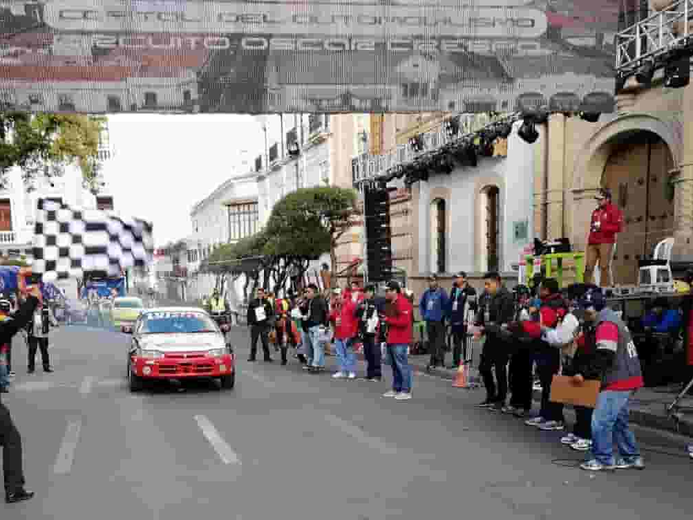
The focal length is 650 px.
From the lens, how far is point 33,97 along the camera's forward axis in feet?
28.8

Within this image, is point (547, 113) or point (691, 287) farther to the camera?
point (547, 113)

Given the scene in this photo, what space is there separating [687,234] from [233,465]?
10.3m

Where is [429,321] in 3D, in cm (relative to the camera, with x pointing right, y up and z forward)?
(171, -128, 1364)

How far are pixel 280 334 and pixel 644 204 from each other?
8.91 m

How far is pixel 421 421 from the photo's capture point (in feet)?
28.1

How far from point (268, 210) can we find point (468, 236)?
2826 centimetres

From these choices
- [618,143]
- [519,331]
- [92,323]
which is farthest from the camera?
[92,323]

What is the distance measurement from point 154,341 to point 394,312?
3961 millimetres

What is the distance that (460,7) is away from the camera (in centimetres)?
976

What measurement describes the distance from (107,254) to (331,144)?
2942cm

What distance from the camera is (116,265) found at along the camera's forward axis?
548 cm

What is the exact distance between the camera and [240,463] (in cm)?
643

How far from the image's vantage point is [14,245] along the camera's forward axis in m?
46.2

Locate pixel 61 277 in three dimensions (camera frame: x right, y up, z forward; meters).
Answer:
(-2.36, -0.15, 5.31)

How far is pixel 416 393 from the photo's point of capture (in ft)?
35.7

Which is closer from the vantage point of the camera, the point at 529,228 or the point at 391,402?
the point at 391,402

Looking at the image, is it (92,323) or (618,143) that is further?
(92,323)

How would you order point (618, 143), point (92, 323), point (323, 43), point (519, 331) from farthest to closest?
point (92, 323), point (618, 143), point (323, 43), point (519, 331)

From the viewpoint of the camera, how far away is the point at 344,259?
33.4 metres

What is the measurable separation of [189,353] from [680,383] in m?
7.70

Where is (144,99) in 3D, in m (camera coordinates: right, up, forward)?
(-2.88, 2.27, 9.18)

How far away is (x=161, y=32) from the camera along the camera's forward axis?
29.8ft
